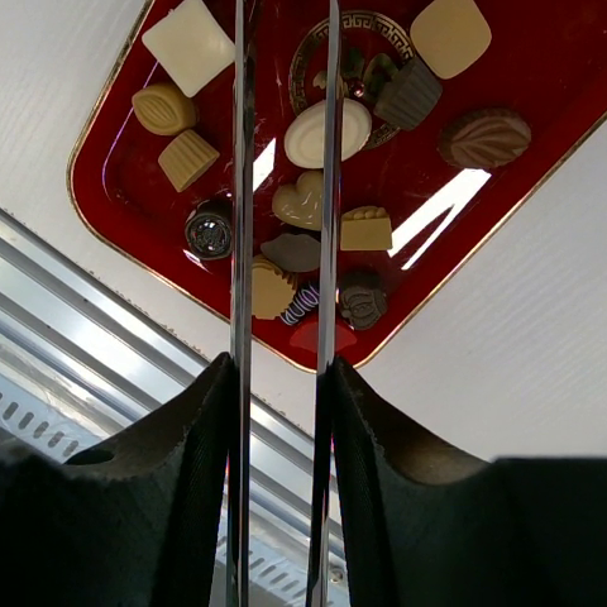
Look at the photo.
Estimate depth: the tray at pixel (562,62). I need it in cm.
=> It's 19.8 centimeters away.
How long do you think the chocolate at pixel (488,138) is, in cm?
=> About 3.5 centimeters.
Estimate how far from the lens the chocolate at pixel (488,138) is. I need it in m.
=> Maybe 0.200 meters.
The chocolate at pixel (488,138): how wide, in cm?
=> Somewhere near 2.3 centimeters.
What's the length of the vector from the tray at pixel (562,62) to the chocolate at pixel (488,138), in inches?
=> Somewhere around 1.7 inches.
